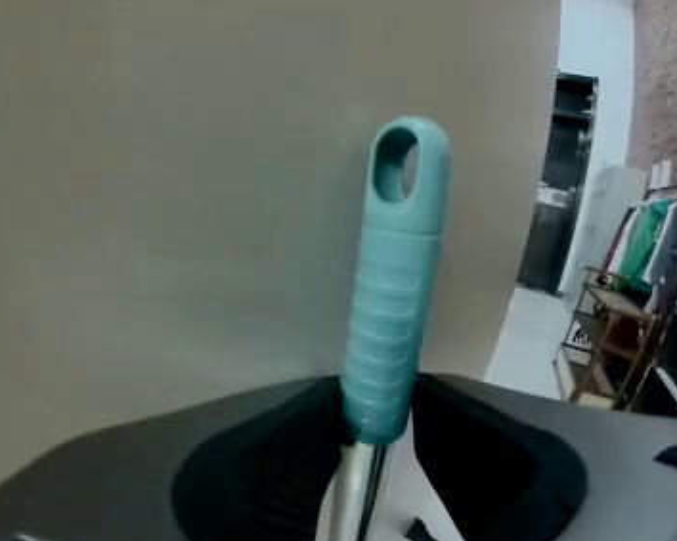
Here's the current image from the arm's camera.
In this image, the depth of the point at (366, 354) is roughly 0.3 feet.
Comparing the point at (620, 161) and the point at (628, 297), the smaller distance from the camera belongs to the point at (628, 297).
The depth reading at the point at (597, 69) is 8.2 feet.
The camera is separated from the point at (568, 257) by 11.3 feet.
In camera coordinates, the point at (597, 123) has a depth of 9.1 feet.
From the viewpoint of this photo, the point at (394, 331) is 0.3 feet away.
